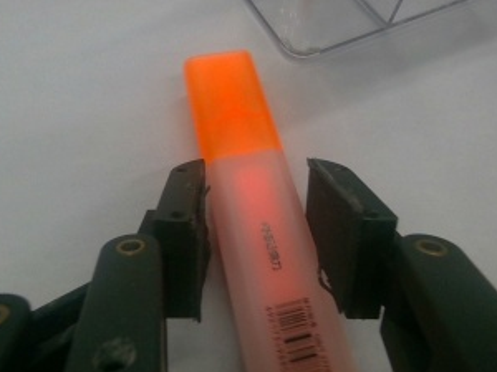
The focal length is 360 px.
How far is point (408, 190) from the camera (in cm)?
11.2
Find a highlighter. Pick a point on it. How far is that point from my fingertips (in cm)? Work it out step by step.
Where the fingertips would meet: at (253, 205), depth ≈ 11.2 cm
Highlighter: at (259, 227), depth ≈ 8.6 cm
Forward = object depth - fingertip depth = 8.6 - 11.2 = -2.6 cm
Right of the fingertips ≈ -0.1 cm
Down from the fingertips ≈ 0.4 cm
Distance = √(forward² + right² + down²) = √((-2.6)² + (-0.1)² + 0.4²) = 2.6 cm
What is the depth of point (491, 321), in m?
0.05
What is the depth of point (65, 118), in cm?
12.6
